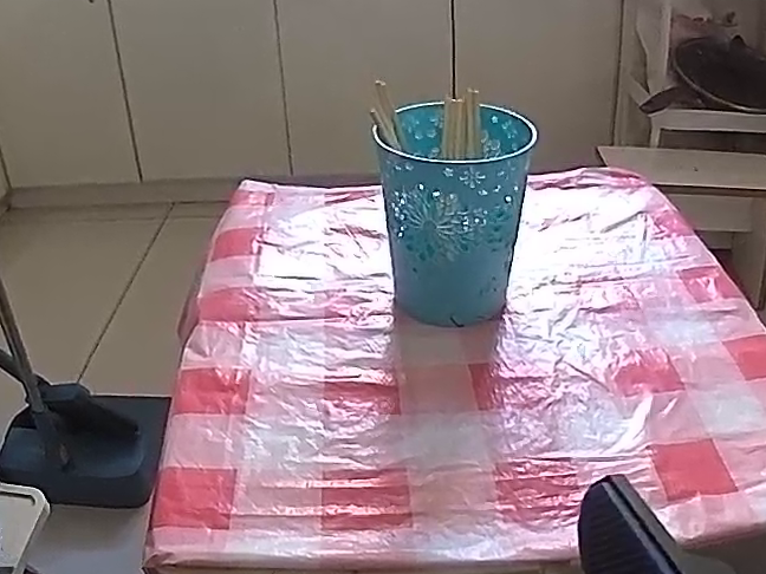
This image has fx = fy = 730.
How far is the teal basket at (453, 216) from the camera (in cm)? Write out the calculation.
True size ≈ 10.9 cm
Edge pixels: (385, 211), (520, 217)
Size in pixels = √((520 − 385)² + (217 − 211)²) = 135 px
Distance = focal length × true size ÷ size in pixels = 730 × 10.9 ÷ 135 = 58.9 cm
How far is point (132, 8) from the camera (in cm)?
152.2
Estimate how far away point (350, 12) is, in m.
1.471
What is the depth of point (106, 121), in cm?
168.8
